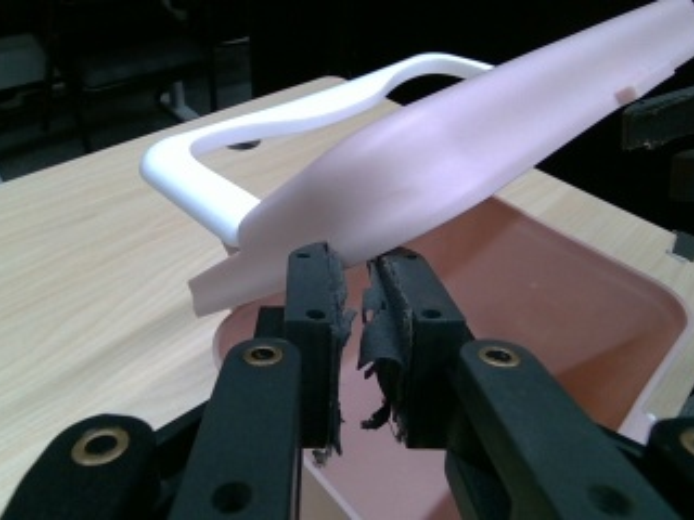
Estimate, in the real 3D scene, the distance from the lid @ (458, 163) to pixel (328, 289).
3.5 centimetres
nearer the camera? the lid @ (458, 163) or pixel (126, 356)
The lid @ (458, 163)
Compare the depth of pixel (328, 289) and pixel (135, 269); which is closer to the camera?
Pixel (328, 289)
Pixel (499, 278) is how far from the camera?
36.3 centimetres
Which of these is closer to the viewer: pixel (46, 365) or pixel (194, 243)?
Pixel (46, 365)
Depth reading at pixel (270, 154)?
57.5 centimetres
